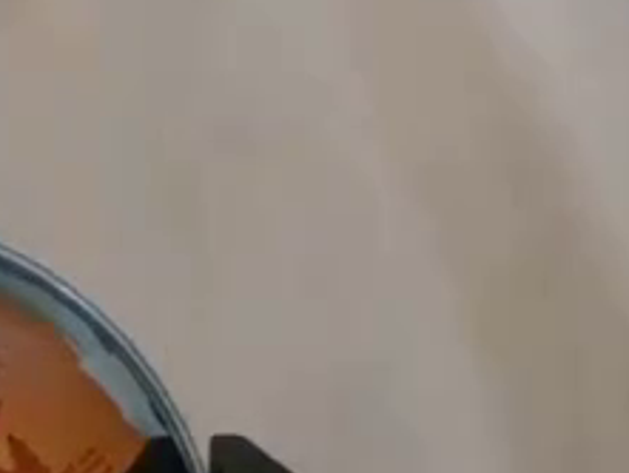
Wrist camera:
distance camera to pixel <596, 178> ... 11.2 inches
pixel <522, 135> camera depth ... 11.5 inches
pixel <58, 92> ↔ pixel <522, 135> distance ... 5.5 inches
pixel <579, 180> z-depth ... 11.2 inches
